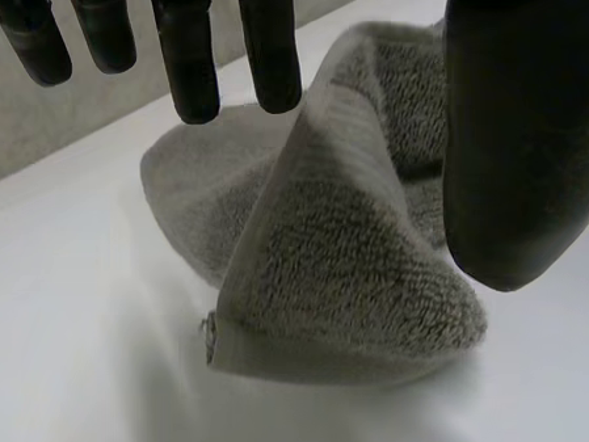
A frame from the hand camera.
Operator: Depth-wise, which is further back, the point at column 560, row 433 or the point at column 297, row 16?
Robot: the point at column 297, row 16
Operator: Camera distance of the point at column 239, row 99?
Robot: 616 mm
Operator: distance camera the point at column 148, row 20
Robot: 658 mm
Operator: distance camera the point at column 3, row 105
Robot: 617 mm
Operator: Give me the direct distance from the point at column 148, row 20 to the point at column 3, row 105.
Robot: 213 mm
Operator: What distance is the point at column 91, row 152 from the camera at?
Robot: 609 mm
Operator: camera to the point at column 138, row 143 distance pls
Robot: 592 mm
